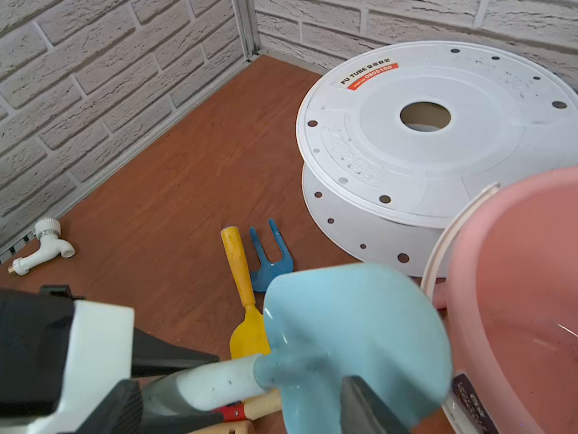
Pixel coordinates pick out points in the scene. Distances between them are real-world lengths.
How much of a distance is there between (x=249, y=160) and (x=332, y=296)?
0.435m

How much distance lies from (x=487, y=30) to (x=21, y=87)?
0.713m

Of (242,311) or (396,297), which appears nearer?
(396,297)

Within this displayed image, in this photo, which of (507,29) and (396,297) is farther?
(507,29)

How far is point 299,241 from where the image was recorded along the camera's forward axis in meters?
0.455

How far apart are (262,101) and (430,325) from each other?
1.905ft

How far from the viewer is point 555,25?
43.1cm

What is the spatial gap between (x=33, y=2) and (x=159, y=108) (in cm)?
28.1

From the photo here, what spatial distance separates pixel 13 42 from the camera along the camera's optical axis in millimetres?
439

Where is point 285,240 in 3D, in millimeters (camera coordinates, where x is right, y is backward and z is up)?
(-9, -458, -30)

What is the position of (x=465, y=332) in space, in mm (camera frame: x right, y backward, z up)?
(99, -202, -62)

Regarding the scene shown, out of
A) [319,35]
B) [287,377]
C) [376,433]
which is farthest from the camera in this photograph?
[319,35]

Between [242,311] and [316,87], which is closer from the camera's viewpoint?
[242,311]

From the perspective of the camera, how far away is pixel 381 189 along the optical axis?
1.200 feet

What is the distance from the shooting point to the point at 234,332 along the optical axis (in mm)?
386

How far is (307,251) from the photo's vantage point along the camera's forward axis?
0.445 metres

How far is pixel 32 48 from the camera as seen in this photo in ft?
1.512

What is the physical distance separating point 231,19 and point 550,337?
77.1 centimetres

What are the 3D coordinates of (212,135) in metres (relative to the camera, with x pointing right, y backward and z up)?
(-0.149, -0.596, 0.145)

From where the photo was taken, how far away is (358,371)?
0.129 metres

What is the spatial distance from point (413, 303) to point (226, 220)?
15.45 inches

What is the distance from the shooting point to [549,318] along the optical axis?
0.326 meters

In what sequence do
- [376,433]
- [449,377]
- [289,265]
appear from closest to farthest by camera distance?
[376,433] < [449,377] < [289,265]
